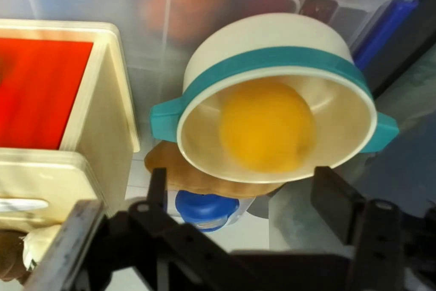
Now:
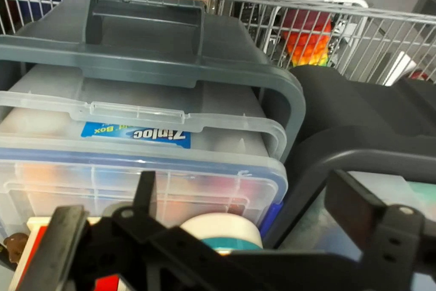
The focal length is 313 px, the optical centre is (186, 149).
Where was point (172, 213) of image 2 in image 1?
[184, 16]
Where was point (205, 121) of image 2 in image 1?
out of view
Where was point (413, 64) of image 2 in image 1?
out of view
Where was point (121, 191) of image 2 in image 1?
out of view
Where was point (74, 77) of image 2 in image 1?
out of view
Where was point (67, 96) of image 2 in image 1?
out of view
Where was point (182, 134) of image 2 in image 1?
out of view
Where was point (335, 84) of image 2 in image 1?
out of view
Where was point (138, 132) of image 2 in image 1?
out of view
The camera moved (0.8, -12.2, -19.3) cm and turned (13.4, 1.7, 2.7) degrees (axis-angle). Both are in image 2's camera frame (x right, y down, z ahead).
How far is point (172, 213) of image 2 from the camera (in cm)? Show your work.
In image 1: (184, 16)
Lens distortion: small
With the camera's turn undone = (184, 16) rotated by (-13.4, -1.7, -2.7) degrees = (171, 96)
Parallax in y = 96 - 213 = -117 px
Pixels from centre = 96 - 149 = -53 px
Depth = (focal length * move down - pixels from centre * move ahead) / parallax = (313 * (-12.2) - (-53) * (-19.3)) / (-117) = (-3818.6 - 1022.9) / (-117) = -4841.5 / (-117) = 41.4 cm
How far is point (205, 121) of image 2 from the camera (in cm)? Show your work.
In image 1: out of view, so can't triangulate
Depth: about 38.3 cm
